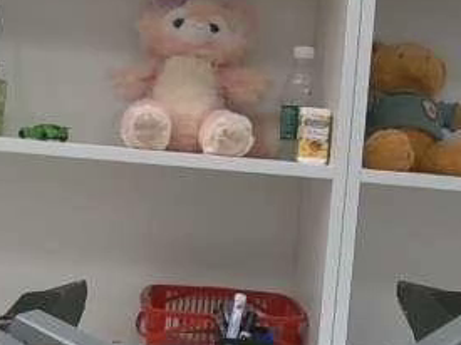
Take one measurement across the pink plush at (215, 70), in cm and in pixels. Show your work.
Physical size ≈ 18.6 cm
Opposite edges: (142, 64), (263, 74)
Size in pixels = √((263 - 142)² + (74 - 64)²) = 121 px
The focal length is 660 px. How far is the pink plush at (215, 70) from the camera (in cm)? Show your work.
Depth = focal length · physical size / size in pixels = 660 · 18.6 / 121 = 101.5 cm
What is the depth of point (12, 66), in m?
1.11
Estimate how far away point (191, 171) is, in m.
1.11
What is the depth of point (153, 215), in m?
1.12
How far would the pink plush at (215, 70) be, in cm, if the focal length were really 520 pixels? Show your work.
Depth = focal length · physical size / size in pixels = 520 · 18.6 / 121 = 79.9 cm
